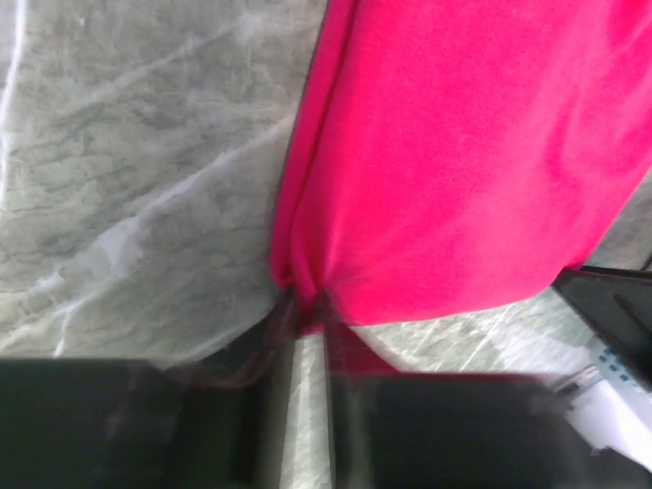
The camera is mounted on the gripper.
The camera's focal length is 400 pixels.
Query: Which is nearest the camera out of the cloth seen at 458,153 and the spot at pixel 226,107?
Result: spot at pixel 226,107
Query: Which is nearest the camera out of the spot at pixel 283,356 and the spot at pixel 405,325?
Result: spot at pixel 283,356
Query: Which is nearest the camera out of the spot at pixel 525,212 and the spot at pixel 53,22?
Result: spot at pixel 53,22
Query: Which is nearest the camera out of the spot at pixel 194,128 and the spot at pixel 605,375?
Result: spot at pixel 194,128
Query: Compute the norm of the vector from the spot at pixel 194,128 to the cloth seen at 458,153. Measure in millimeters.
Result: 99
